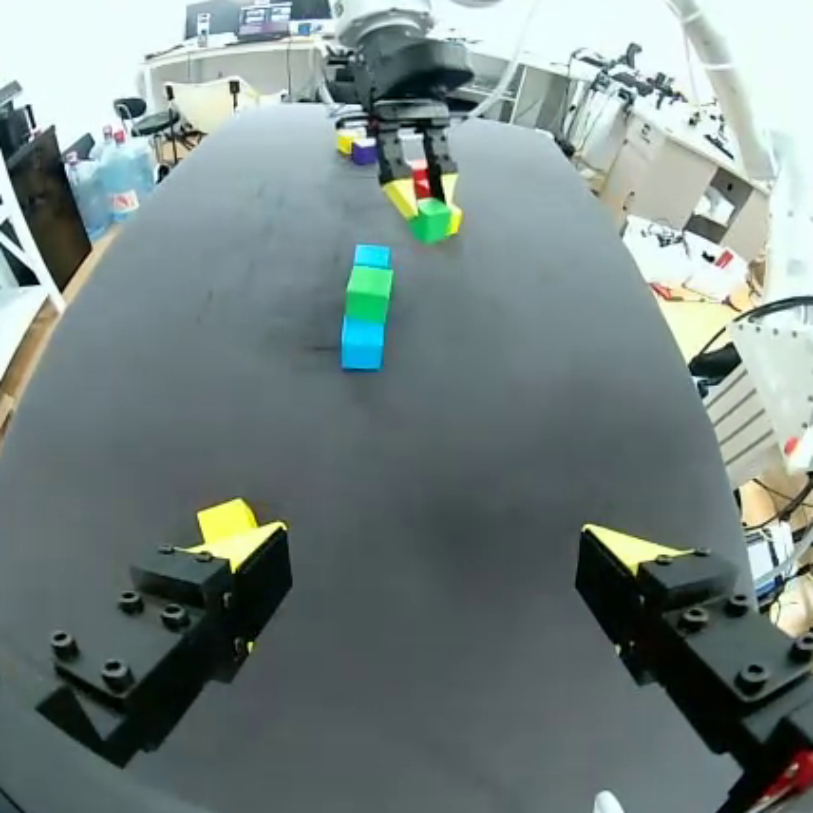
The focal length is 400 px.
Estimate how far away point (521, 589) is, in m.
0.23
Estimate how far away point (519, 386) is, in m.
0.33
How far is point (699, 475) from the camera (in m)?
0.30
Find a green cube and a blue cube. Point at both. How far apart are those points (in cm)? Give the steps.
Green cube: at (369, 289), depth ≈ 27.8 cm
Blue cube: at (361, 337), depth ≈ 29.0 cm
Difference across the image ≈ 3.4 cm
Depth difference = 29.0 - 27.8 = 1.2 cm
Straight-line distance = √(difference across the image² + depth difference²) = √(3.4² + 1.2²) = 3.6 cm
